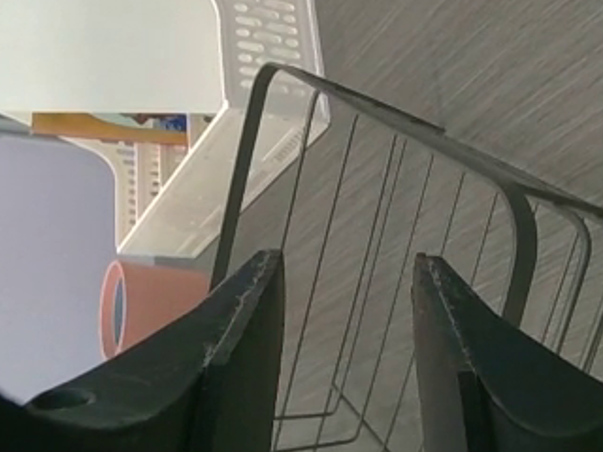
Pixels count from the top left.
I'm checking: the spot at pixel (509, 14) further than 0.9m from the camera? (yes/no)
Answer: No
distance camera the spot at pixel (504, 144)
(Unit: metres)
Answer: 0.403m
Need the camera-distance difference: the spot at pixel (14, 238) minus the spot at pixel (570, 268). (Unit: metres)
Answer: 0.600m
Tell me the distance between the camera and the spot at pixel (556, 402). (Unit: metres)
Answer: 0.073m
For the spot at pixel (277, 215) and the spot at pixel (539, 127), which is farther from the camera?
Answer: The spot at pixel (277, 215)
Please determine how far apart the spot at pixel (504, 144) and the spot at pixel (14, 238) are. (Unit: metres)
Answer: 0.730m
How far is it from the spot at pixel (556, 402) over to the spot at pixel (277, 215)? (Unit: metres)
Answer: 0.591m
